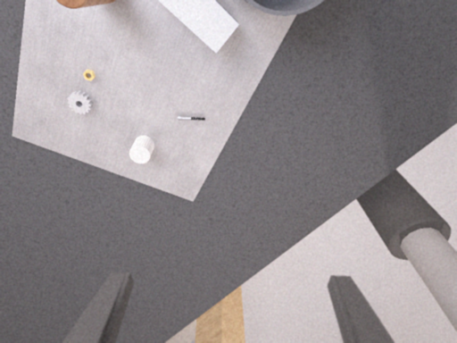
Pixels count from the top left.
Horizontally, the bolt is offset from the gripper to the left.
Compared with the jaws, the cap is off to the left.
For alignment with the nut, the direction of travel is left.
In the gripper's forward direction, the gap from the tips to the bolt measures 23.4cm.
For alignment with the gear, the direction of travel is left.
